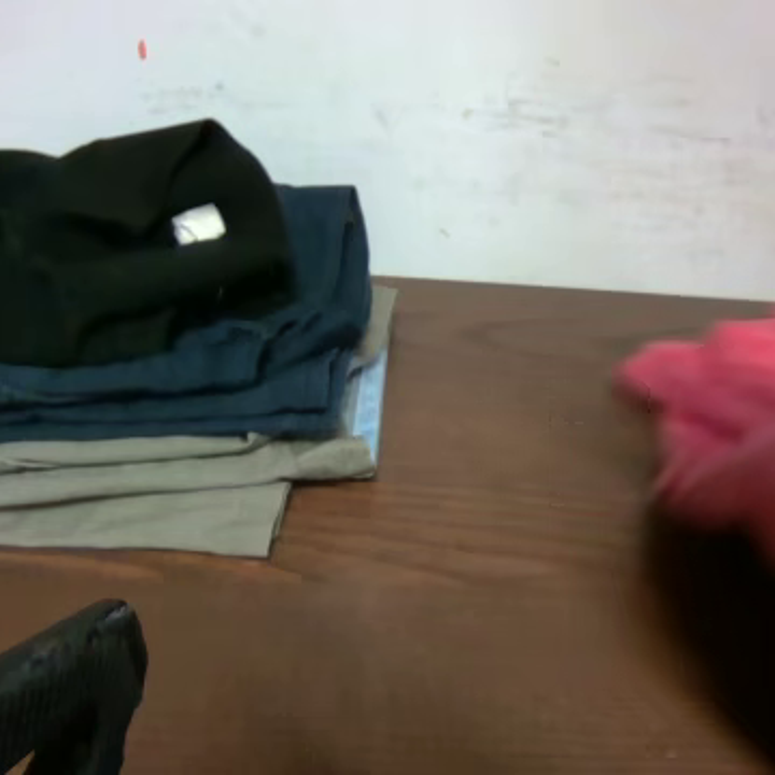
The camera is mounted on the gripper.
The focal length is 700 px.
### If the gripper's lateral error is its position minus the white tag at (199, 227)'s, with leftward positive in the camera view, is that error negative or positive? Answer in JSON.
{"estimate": "negative"}

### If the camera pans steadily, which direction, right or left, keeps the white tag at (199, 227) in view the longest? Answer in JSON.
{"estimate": "left"}

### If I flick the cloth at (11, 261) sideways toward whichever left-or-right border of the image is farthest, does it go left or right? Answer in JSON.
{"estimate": "right"}

